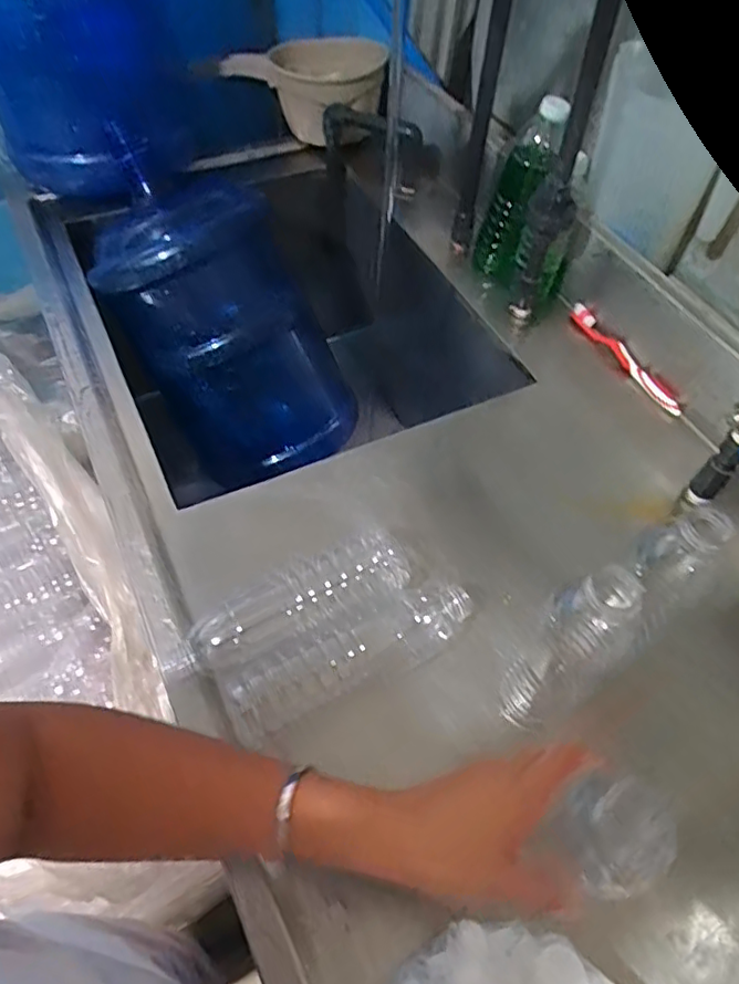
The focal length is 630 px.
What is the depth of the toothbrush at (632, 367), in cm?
74.0
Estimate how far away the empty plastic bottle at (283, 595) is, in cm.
53.6
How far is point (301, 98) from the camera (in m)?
0.909
